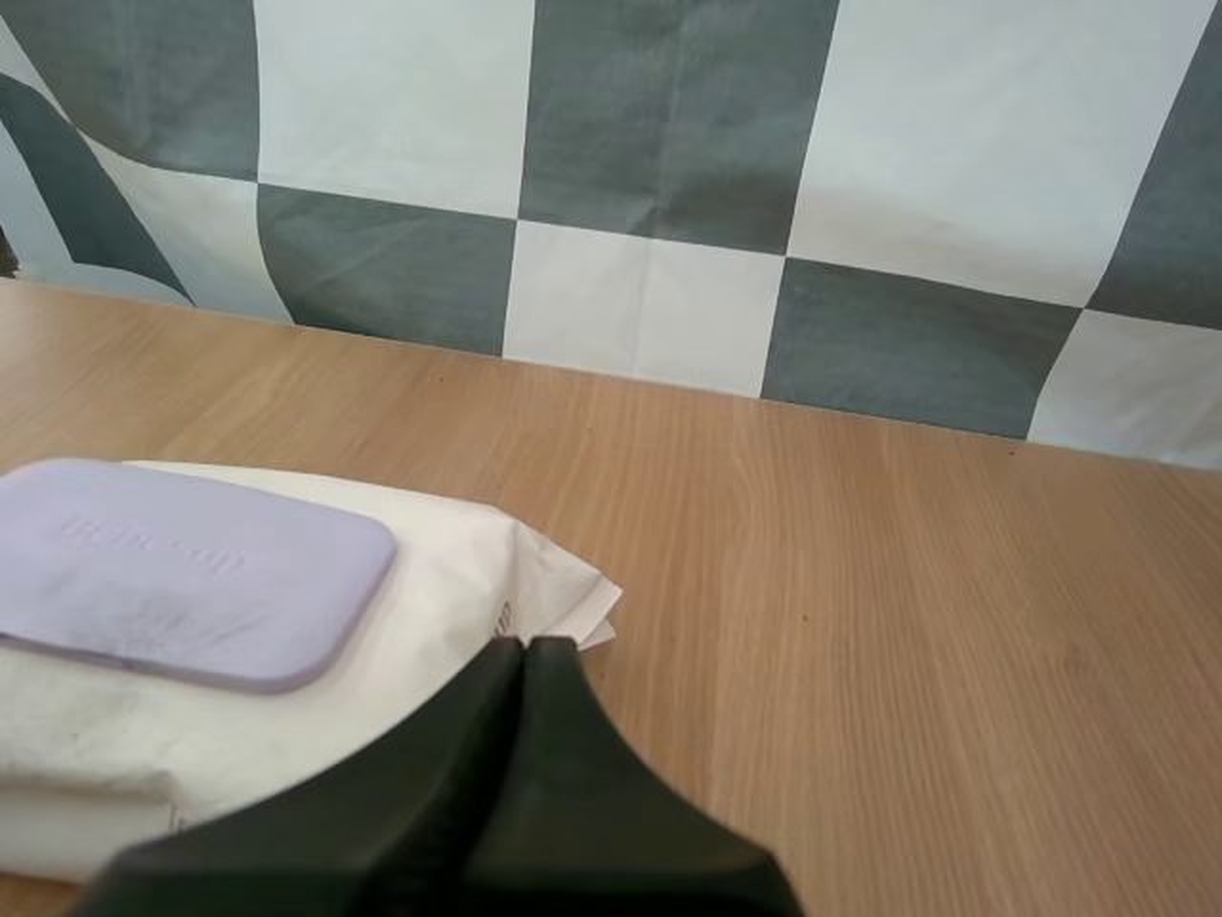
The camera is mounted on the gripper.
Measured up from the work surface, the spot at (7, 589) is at 0.076m.
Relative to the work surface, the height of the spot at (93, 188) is 0.057m.
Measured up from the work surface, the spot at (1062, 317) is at 0.073m.
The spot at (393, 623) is 0.064m above the work surface.
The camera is 0.210m above the work surface.
